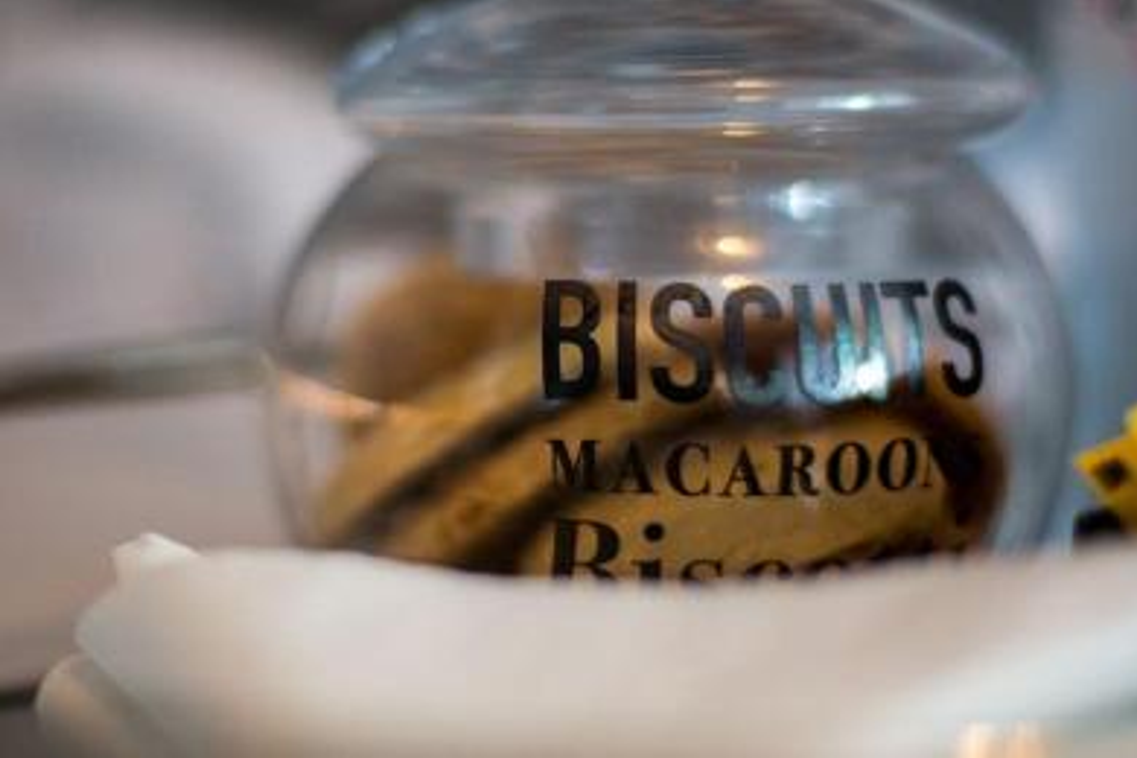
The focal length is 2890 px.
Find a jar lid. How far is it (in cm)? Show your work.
Position in the image: (680, 30)
Edge pixels: (354, 53), (995, 42)
Span in the image = √((995 - 354)² + (53 - 42)²) = 641 px
Actual span ≈ 11.9 cm
Distance = focal length · actual span / span in the image = 2890 · 11.9 / 641 = 53.7 cm
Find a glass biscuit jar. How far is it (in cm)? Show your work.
Position in the image: (674, 269)
Edge pixels: (278, 322), (1018, 228)
Span in the image = √((1018 - 278)² + (322 - 228)²) = 746 px
Actual span ≈ 13.6 cm
Distance = focal length · actual span / span in the image = 2890 · 13.6 / 746 = 52.7 cm
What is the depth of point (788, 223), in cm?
52.8
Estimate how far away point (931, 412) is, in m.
0.51
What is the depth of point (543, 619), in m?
0.41
